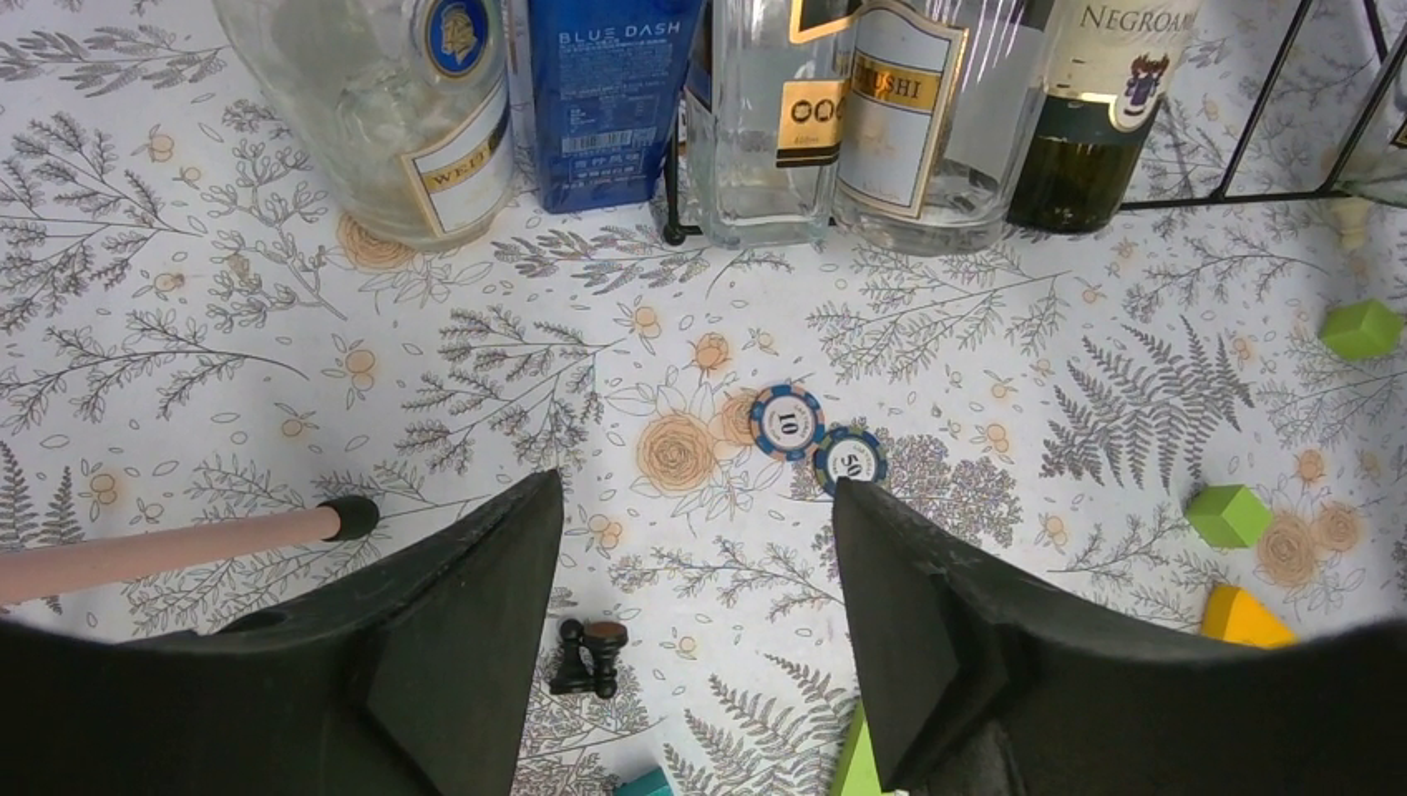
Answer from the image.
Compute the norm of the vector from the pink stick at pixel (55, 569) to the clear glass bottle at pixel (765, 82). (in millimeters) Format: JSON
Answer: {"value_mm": 290}
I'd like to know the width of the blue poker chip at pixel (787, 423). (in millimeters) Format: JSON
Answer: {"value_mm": 39}
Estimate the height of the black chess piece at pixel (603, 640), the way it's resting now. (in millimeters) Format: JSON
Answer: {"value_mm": 18}
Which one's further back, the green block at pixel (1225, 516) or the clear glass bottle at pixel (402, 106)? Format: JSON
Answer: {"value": "green block"}
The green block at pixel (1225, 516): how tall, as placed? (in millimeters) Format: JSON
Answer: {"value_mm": 25}
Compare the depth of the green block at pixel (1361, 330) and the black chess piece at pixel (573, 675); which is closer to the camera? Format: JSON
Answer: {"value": "black chess piece"}
